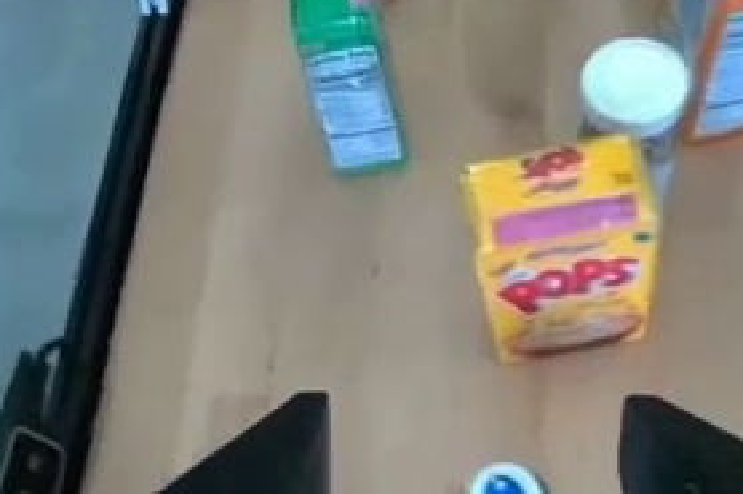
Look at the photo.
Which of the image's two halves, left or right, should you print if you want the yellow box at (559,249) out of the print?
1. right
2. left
2
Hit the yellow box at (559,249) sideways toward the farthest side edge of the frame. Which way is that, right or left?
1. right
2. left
2
